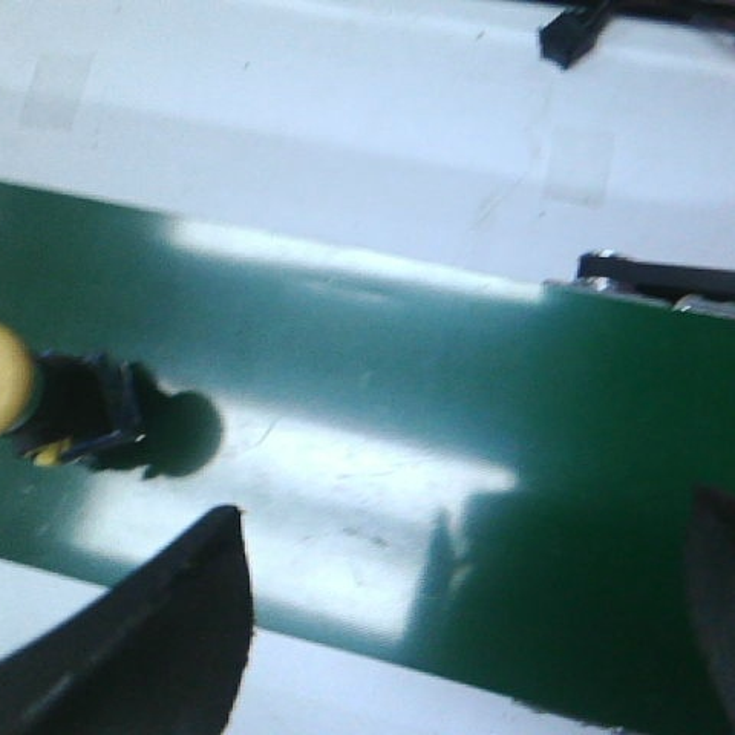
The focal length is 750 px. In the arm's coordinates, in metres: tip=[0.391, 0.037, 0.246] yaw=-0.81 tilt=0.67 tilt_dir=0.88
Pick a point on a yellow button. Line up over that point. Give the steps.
Yellow button: at (3, 363)
Going straight down, the gripper lands at: (514, 573)
Error right in the picture: about -0.146 m
Error up in the picture: about 0.063 m
Picture right, in the arm's axes = (cos(yaw), sin(yaw)) = (cos(-0.81), sin(-0.81)) = (0.689, -0.724)
Picture up, in the arm's axes = (-sin(yaw), cos(yaw)) = (0.724, 0.689)
Move = error right * picture right + error up * picture up = -0.146 * (0.689, -0.724) + 0.063 * (0.724, 0.689) = (-0.055, 0.149) m
New position = tip + move = (0.391, 0.037) + (-0.055, 0.149) = (0.336, 0.186) m
Length of the move = sqrt((-0.055)^2 + 0.149^2) = 0.159 m
Already lined up (within 0.02 m)? 0.159 >= 0.02, so no
